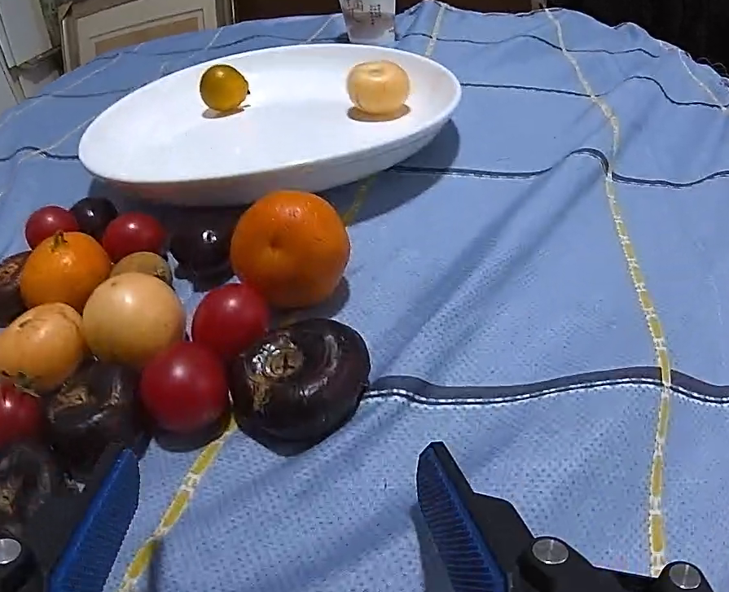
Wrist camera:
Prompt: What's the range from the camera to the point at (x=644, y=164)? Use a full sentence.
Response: From the viewpoint of this photo, the point at (x=644, y=164) is 28.6 centimeters away.

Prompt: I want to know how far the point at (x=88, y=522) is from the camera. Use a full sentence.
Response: From where the picture was taken, the point at (x=88, y=522) is about 7.4 centimeters away.

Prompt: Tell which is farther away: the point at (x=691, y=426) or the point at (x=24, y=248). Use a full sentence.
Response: Of the point at (x=691, y=426) and the point at (x=24, y=248), the camera is farther from the point at (x=24, y=248).

